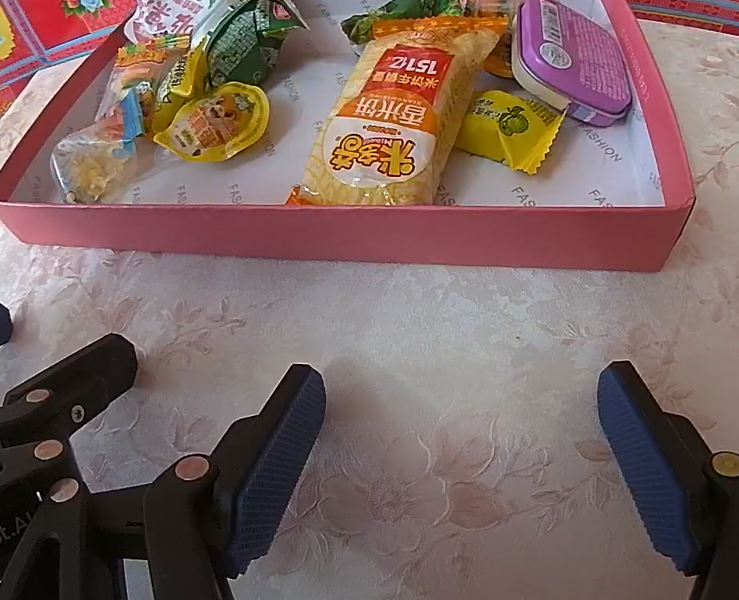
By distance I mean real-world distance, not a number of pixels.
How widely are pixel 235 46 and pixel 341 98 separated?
0.074 meters

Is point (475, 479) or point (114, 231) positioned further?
point (114, 231)

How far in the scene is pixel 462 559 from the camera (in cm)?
10.4

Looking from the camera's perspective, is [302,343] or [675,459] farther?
[302,343]

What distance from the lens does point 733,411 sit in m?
0.102

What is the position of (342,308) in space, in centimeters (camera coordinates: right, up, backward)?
(-0.8, -0.3, -14.4)

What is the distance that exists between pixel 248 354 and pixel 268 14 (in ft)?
0.476

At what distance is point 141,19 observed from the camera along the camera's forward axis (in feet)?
0.694

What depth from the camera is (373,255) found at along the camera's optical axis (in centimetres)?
14.3

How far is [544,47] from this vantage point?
0.143 meters

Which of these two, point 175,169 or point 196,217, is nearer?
point 196,217

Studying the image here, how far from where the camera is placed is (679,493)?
2.45 inches

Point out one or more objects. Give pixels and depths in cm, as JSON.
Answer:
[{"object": "rice-cracker pack", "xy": [384, 118], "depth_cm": 14.0}, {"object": "tray", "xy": [338, 231], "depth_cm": 13.3}]

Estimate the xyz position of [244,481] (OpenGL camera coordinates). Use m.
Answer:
(-0.023, -0.032, -0.078)

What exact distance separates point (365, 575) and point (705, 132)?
197mm

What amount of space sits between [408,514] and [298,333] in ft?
0.201

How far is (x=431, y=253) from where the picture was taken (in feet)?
0.446

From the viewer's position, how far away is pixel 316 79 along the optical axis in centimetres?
20.4
